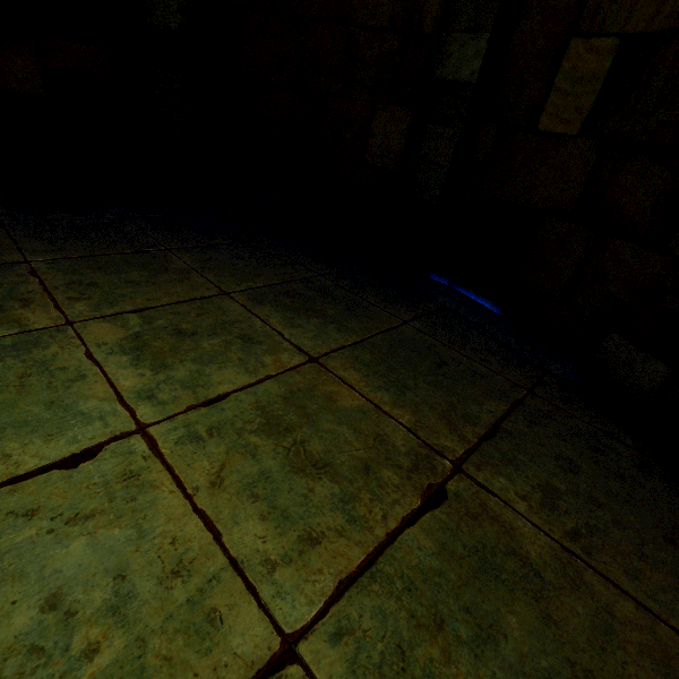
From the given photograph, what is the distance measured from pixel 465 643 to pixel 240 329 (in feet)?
6.95

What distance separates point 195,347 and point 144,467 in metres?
0.94

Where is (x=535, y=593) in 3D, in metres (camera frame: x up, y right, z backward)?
(-0.99, 0.76, -1.41)

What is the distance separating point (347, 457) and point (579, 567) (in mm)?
1076

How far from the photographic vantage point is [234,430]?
1.82 meters

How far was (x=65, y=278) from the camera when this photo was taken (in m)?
2.79

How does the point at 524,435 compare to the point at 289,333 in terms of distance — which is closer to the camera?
the point at 524,435

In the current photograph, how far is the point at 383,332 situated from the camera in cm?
301

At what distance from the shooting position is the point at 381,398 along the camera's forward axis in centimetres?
226

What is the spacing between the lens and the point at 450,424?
217 centimetres

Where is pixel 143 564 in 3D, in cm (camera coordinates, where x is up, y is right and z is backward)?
(-77, -67, -124)

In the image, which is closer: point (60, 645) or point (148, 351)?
point (60, 645)

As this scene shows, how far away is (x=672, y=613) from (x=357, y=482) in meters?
1.33

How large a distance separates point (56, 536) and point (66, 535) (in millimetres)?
30

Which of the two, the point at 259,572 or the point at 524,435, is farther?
the point at 524,435

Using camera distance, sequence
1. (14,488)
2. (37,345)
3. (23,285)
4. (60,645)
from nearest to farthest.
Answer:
(60,645), (14,488), (37,345), (23,285)

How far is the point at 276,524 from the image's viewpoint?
4.74 feet

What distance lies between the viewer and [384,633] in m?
1.20

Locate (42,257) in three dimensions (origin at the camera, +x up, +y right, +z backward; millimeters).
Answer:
(686, -2494, -3019)

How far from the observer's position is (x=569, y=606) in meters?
1.39

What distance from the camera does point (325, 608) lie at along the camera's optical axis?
1.23 meters

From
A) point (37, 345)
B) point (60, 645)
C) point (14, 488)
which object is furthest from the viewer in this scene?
point (37, 345)

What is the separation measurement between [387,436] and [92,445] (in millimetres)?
1416
